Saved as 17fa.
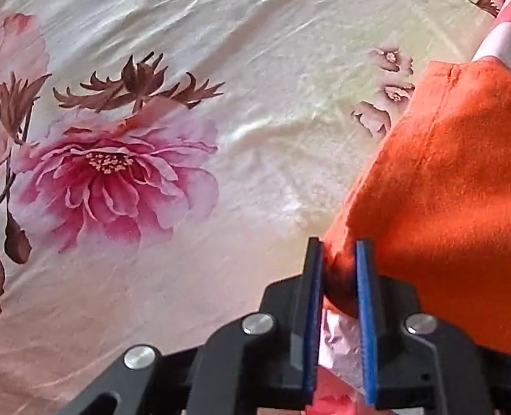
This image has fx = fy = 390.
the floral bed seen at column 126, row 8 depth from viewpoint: 29.2 cm
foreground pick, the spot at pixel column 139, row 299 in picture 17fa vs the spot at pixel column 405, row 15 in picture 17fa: The spot at pixel column 139, row 299 in picture 17fa
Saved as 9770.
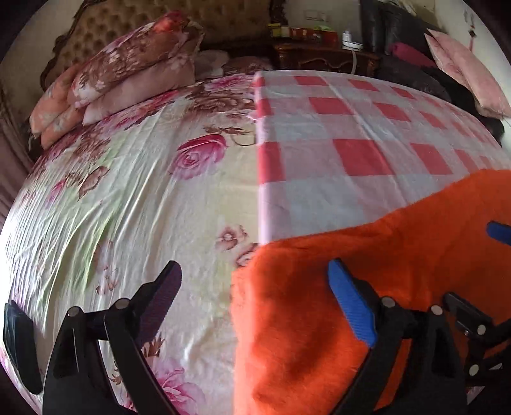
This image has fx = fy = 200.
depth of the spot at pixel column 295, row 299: 10.0 cm
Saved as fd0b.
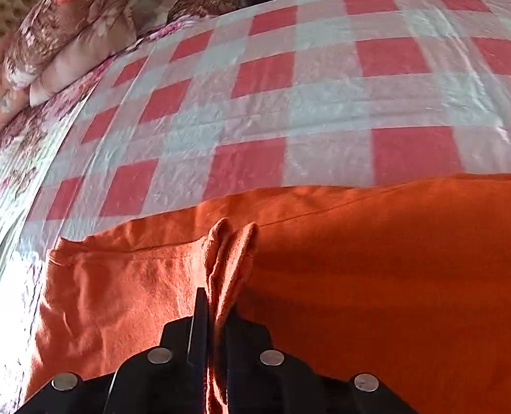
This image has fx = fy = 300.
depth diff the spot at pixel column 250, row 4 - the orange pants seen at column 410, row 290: 67.8 cm
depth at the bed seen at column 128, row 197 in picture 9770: 32.6 cm
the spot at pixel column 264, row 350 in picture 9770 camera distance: 8.9 cm
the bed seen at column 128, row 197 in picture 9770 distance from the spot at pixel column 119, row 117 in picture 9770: 58.8 cm
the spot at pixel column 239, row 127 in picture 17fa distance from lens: 28.2 cm
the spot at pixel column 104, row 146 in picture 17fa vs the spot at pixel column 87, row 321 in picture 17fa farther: The spot at pixel column 104, row 146 in picture 17fa
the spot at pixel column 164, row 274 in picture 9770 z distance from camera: 9.5 cm
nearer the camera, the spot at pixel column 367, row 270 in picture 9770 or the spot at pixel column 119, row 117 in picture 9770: The spot at pixel column 367, row 270 in picture 9770
